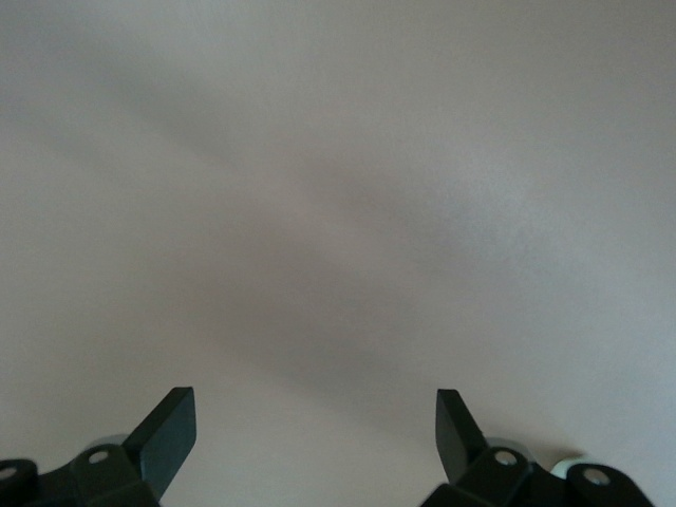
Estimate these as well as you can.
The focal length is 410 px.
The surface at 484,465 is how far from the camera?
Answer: 10.3 centimeters.
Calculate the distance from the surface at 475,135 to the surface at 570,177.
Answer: Somewhere around 9.7 centimeters.
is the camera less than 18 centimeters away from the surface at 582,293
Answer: no
